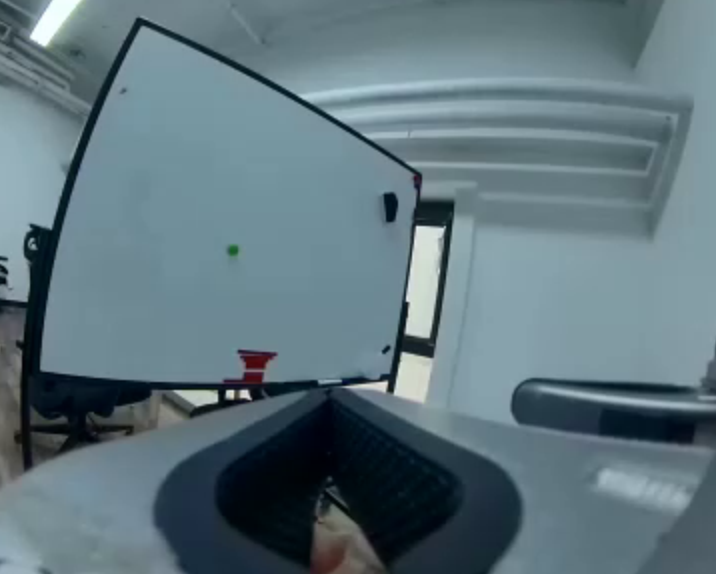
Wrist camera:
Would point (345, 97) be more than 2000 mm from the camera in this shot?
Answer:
no
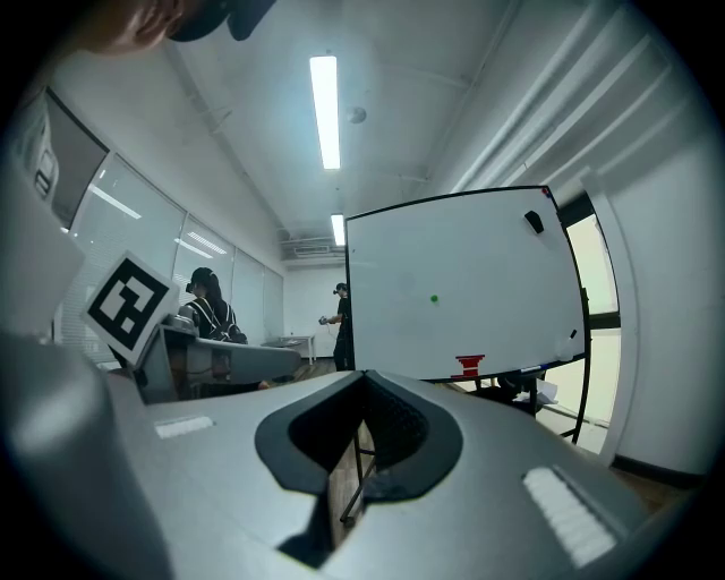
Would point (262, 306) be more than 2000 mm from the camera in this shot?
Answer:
yes
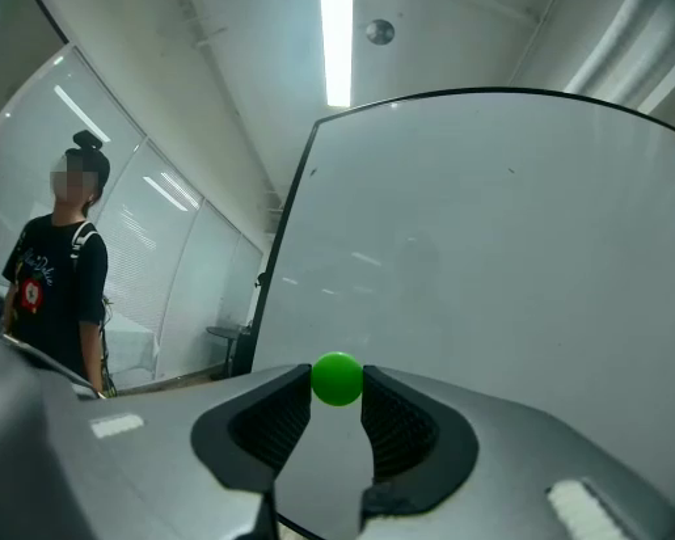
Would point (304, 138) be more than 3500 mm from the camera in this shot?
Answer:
no
